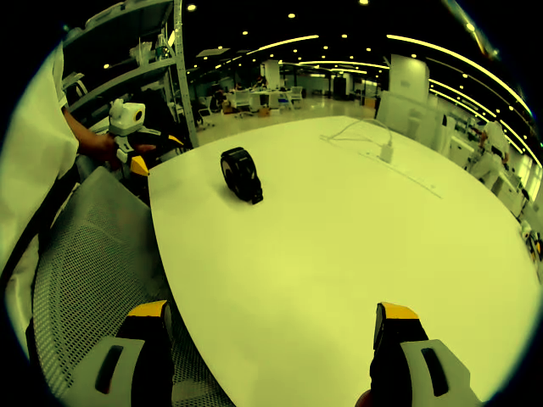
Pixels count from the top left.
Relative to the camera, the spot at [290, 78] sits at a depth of 437.0 centimetres.
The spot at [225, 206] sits 30.2 centimetres from the camera.
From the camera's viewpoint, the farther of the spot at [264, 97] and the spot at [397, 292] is the spot at [264, 97].
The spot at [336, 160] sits 40.1 centimetres from the camera.
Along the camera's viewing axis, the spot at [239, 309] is 17.4 centimetres out.
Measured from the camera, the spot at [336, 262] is 21.0 centimetres away.
